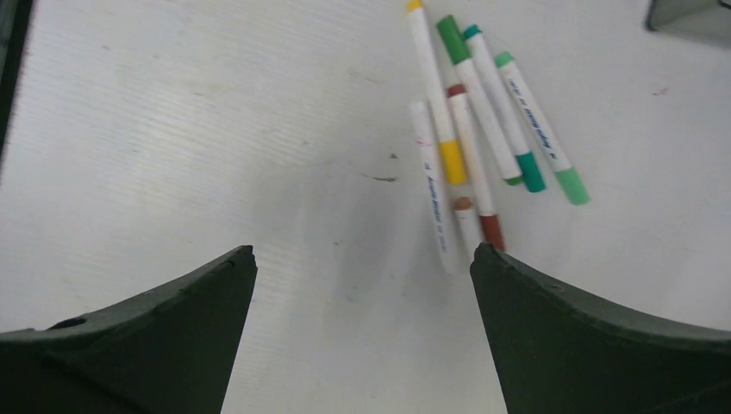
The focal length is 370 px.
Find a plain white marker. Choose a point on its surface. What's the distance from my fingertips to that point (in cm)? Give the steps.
Where the fingertips would meet: pixel (362, 255), depth: about 14.9 cm
Plain white marker: pixel (440, 207), depth: about 26.0 cm
Forward = object depth - fingertip depth = 26.0 - 14.9 = 11.1 cm
Right of the fingertips: about 5.3 cm
Down from the fingertips: about -2.0 cm
Distance = sqrt(forward^2 + right^2 + down^2) = sqrt(11.1^2 + 5.3^2 + (-2.0)^2) = 12.5 cm
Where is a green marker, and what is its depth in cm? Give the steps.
Position in the image: (570, 180)
Edges: (500, 53), (583, 204)
Span in pixels = sqrt((583 - 500)^2 + (204 - 53)^2) = 172 px
Actual span: about 12.3 cm
Distance from the camera = focal length * actual span / span in pixels = 370 * 12.3 / 172 = 26.5 cm
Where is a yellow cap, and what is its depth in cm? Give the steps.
Position in the image: (450, 147)
Edges: (448, 141), (458, 183)
Span in pixels = sqrt((458 - 448)^2 + (183 - 141)^2) = 43 px
Actual span: about 3.0 cm
Distance from the camera = focal length * actual span / span in pixels = 370 * 3.0 / 43 = 25.8 cm
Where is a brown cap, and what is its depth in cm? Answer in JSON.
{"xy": [455, 90], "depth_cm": 24.8}
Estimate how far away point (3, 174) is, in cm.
23.2
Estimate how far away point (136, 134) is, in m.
0.237
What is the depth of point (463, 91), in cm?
24.9
